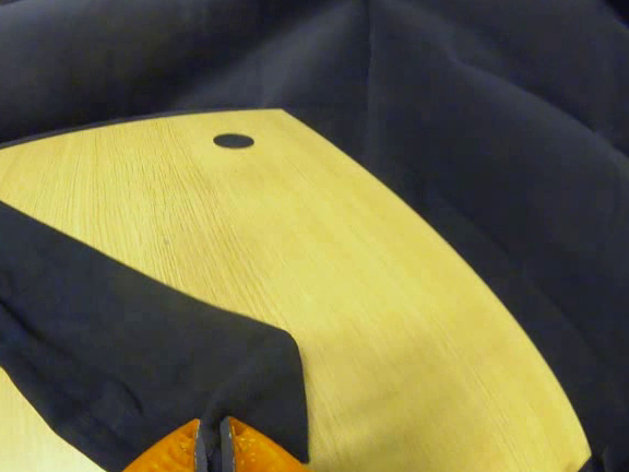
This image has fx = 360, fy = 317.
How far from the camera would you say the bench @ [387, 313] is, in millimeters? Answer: around 248 mm
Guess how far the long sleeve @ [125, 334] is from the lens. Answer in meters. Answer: around 0.186 m
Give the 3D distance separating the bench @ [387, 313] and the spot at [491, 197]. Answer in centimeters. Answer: around 57.2 cm
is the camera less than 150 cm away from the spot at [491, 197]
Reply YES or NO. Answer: YES
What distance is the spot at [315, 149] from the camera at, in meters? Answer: around 0.464 m
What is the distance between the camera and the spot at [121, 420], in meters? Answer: around 0.140 m
